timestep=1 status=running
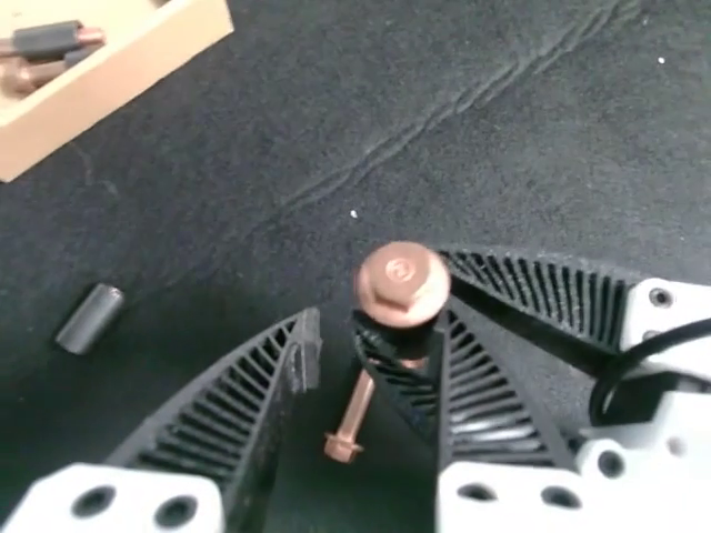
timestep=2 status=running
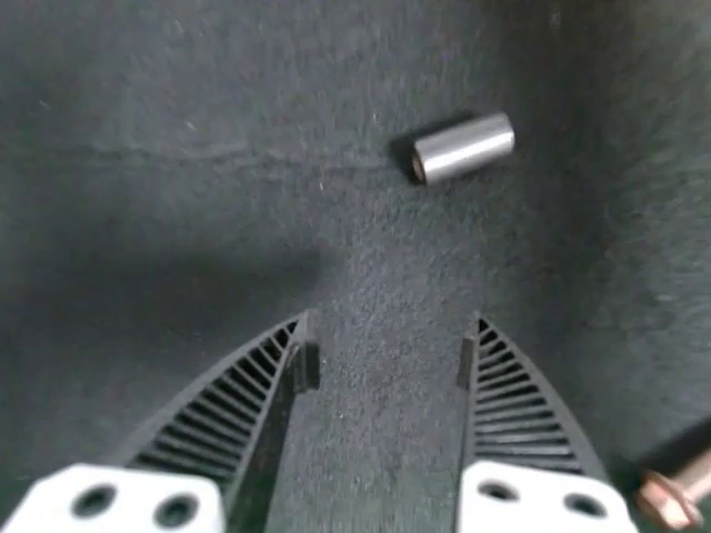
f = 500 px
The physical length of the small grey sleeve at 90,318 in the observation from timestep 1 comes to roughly 41 millimeters.
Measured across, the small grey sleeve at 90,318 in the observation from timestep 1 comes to 17 millimeters.
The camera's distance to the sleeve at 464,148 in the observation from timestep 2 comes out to 180 millimeters.
